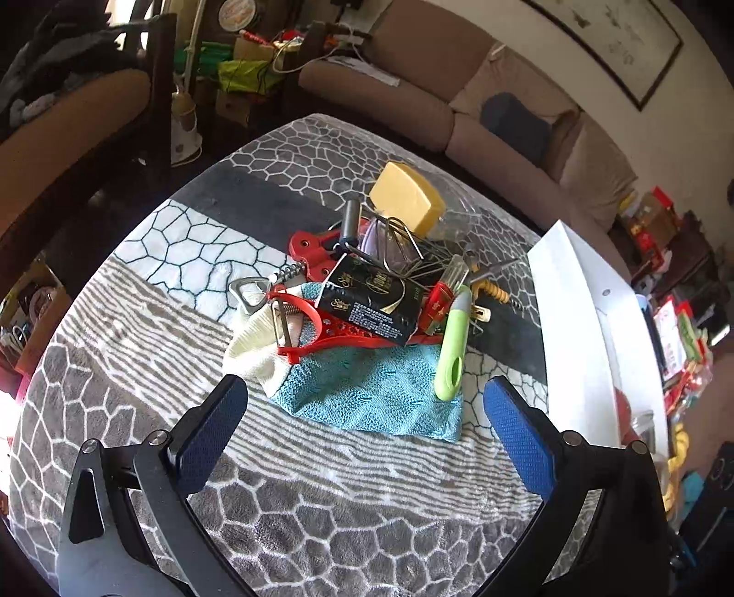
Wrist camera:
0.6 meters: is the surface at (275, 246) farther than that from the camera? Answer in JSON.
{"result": false}
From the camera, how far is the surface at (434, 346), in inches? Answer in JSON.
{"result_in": 9.6}
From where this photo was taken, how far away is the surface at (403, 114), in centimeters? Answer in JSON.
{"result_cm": 84.4}
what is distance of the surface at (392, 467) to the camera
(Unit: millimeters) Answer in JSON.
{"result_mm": 193}
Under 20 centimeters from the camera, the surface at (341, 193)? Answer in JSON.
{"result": false}
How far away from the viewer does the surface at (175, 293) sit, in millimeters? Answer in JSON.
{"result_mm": 198}
